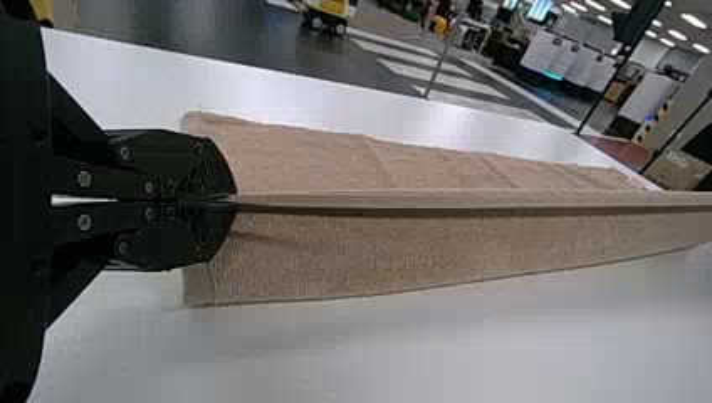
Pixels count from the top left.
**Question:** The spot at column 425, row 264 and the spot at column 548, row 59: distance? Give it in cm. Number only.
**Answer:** 878

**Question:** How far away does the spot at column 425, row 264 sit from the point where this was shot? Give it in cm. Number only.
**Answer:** 30

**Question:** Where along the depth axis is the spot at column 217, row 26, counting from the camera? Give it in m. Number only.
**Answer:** 3.84

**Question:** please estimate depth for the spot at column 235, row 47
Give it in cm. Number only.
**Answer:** 340

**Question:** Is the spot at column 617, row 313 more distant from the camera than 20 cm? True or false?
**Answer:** True.

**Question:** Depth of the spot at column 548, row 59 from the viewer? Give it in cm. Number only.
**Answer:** 754

